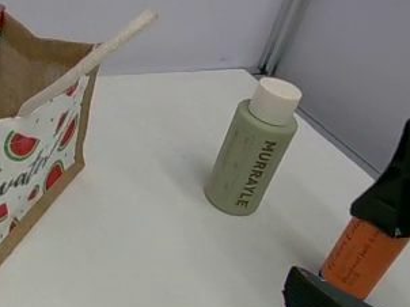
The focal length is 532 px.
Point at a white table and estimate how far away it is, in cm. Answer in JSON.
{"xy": [156, 299], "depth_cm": 50.6}
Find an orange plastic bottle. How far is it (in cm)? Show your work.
Position in the image: (363, 258)
Opposite edges: (337, 240), (385, 270)
Size in pixels = sqrt((385 - 337)^2 + (270 - 240)^2) = 57 px
Physical size ≈ 5.5 cm
Distance = focal length * physical size / size in pixels = 532 * 5.5 / 57 = 51.3 cm
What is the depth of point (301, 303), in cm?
13.9
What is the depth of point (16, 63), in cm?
55.1
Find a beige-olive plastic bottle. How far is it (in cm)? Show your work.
Position in the image: (244, 162)
Opposite edges: (227, 214), (282, 81)
Size in pixels = sqrt((282 - 227)^2 + (214 - 81)^2) = 144 px
Physical size ≈ 16.1 cm
Distance = focal length * physical size / size in pixels = 532 * 16.1 / 144 = 59.5 cm
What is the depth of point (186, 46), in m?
0.898
